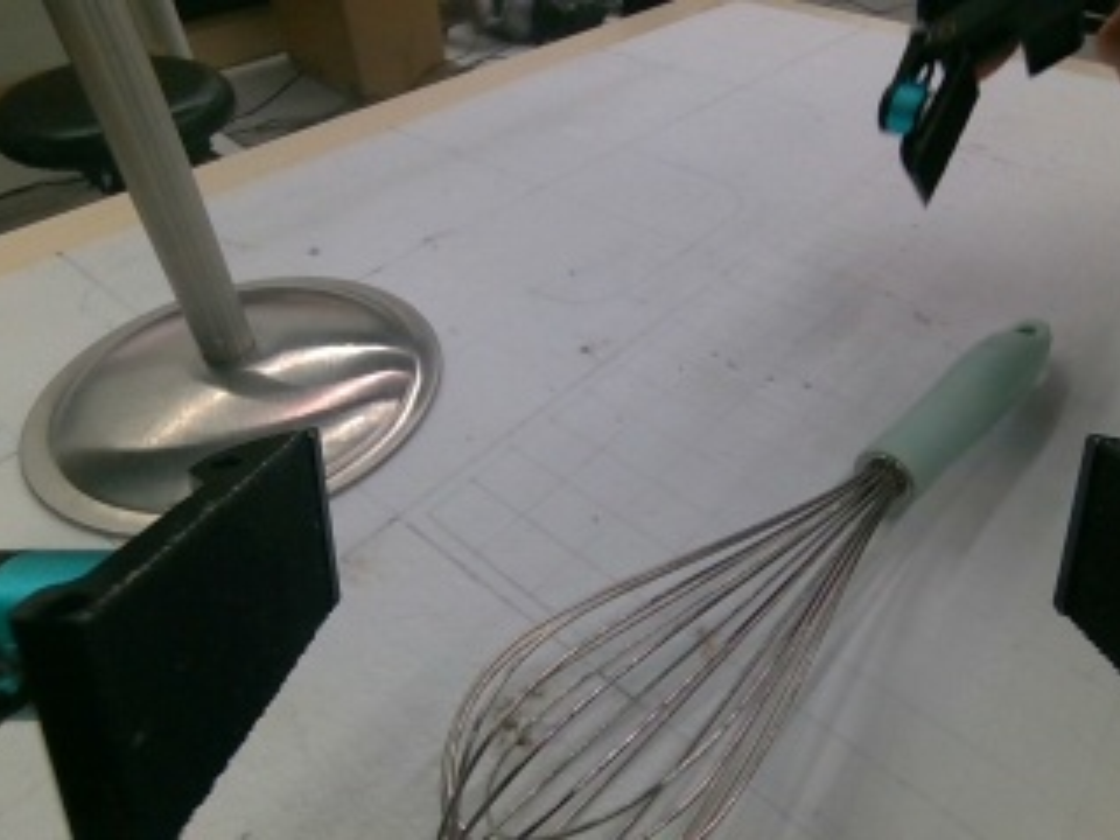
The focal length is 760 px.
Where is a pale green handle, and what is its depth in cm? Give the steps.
Location: (981, 386)
Edges: (939, 382), (985, 430)
Span in pixels = sqrt((985 - 939)^2 + (430 - 382)^2) = 66 px
Physical span: about 2.2 cm
Depth = focal length * physical span / span in pixels = 760 * 2.2 / 66 = 25.3 cm
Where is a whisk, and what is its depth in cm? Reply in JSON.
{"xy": [621, 712], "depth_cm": 19.7}
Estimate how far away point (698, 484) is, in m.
0.256
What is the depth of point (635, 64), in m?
0.569
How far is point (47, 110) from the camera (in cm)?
102.1
